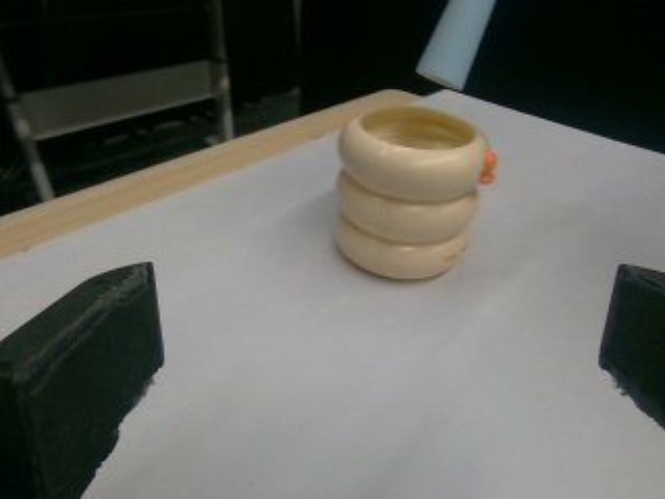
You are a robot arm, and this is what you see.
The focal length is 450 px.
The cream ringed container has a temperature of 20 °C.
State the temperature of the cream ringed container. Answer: 20 °C
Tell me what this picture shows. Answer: A cream-coloured, ringed cup with a small orange part stands on a white table between two dark gripper fingers, with a light blue cylindrical object behind it.
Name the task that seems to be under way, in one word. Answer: Grasping
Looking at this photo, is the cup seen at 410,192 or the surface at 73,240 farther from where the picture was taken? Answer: The surface at 73,240.
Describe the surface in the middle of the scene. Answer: It is a flat, white tabletop with a light wooden edge.
